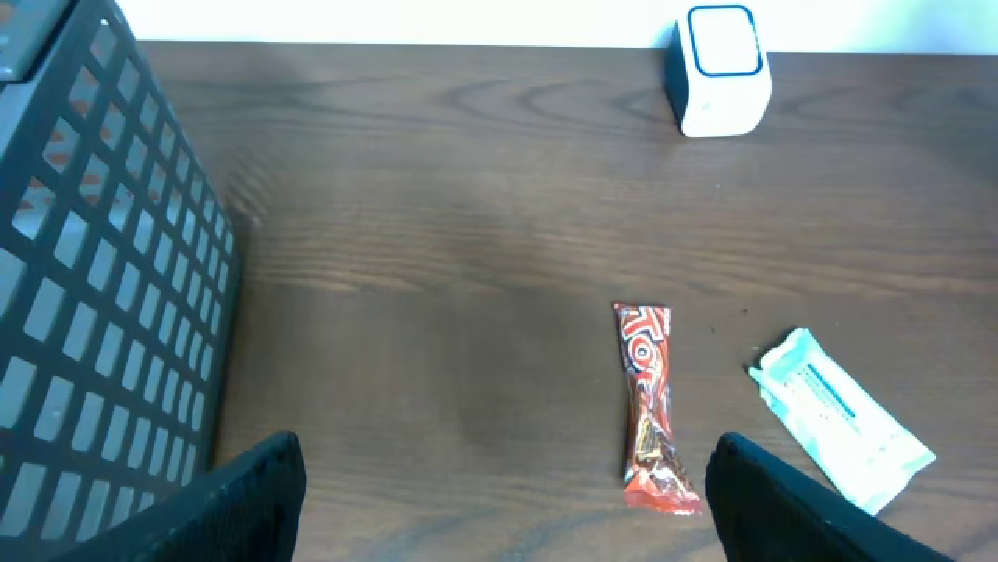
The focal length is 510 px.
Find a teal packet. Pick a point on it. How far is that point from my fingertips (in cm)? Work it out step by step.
Where the fingertips would meet: pixel (498, 461), depth ≈ 9.5 cm
Teal packet: pixel (867, 453), depth ≈ 37.2 cm
Forward = object depth − fingertip depth = 37.2 − 9.5 = 27.7 cm
Right of the fingertips ≈ 27.1 cm
Down from the fingertips ≈ 9.3 cm
Distance = √(forward² + right² + down²) = √(27.7² + 27.1² + 9.3²) = 39.9 cm
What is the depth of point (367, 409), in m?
0.406
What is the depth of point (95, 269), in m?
0.251
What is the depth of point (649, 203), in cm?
51.1
